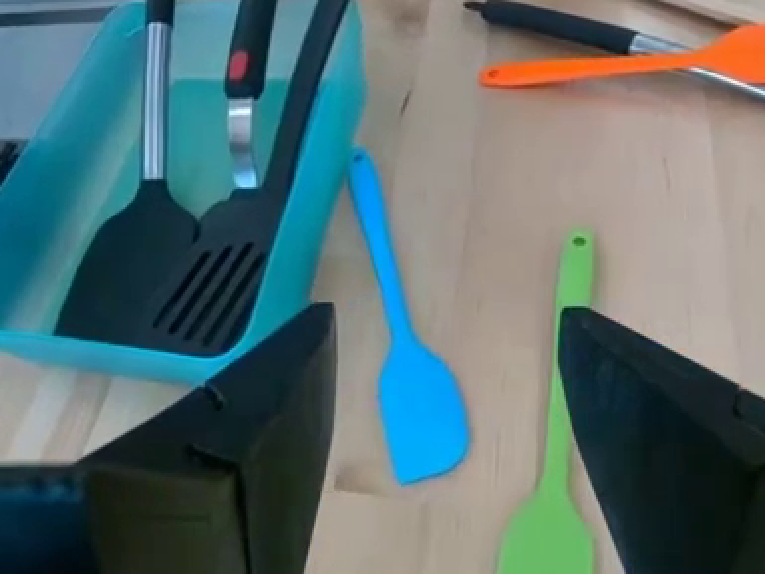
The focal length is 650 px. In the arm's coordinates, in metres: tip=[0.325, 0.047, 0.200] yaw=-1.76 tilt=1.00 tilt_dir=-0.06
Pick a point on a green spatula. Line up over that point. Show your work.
Green spatula: at (549, 553)
Spot straight below the gripper: (514, 549)
Error right in the picture ≈ 0.015 m
Error up in the picture ≈ -0.001 m
Picture right, in the arm's axes = (cos(yaw), sin(yaw)) = (cos(-1.76), sin(-1.76)) = (-0.188, -0.982)
Picture up, in the arm's axes = (-sin(yaw), cos(yaw)) = (0.982, -0.188)
Move = error right · picture right + error up · picture up = 0.015 · (-0.188, -0.982) + (-0.001) · (0.982, -0.188) = (-0.004, -0.015) m
Goal = tip + move = (0.325, 0.047) + (-0.004, -0.015) = (0.321, 0.032) m
Length of the move = √((-0.004)² + (-0.015)²) = 0.016 m
Lined up already (within 0.02 m)? 0.016 < 0.02, so yes
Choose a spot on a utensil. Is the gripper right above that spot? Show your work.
Utensil: at (422, 404)
Spot straight below the gripper: (514, 549)
Error right in the picture ≈ -0.039 m
Error up in the picture ≈ 0.067 m
Picture right, in the arm's axes = (cos(yaw), sin(yaw)) = (cos(-1.76), sin(-1.76)) = (-0.188, -0.982)
Picture up, in the arm's axes = (-sin(yaw), cos(yaw)) = (0.982, -0.188)
Move = error right · picture right + error up · picture up = -0.039 · (-0.188, -0.982) + 0.067 · (0.982, -0.188) = (0.073, 0.026) m
Goal = tip + move = (0.325, 0.047) + (0.073, 0.026) = (0.398, 0.073) m
Length of the move = √(0.073² + 0.026²) = 0.077 m
Lined up (within 0.02 m)? 0.077 ≥ 0.02, so no
